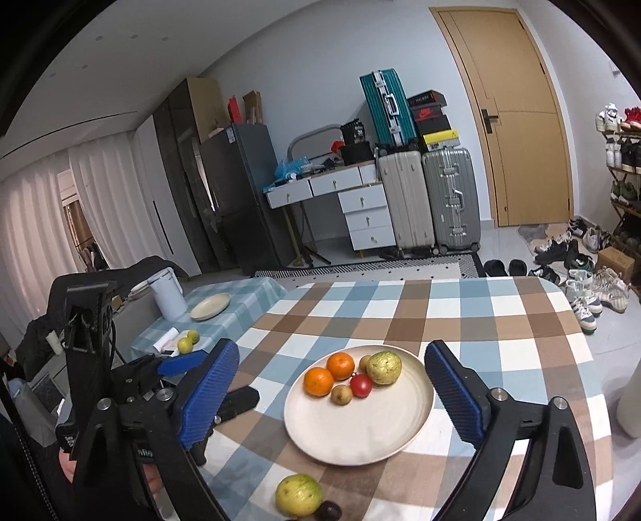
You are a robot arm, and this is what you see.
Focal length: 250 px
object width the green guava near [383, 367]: 49 mm
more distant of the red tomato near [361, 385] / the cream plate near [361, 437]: The red tomato
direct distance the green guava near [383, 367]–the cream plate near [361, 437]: 97 mm
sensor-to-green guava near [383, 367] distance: 301 mm
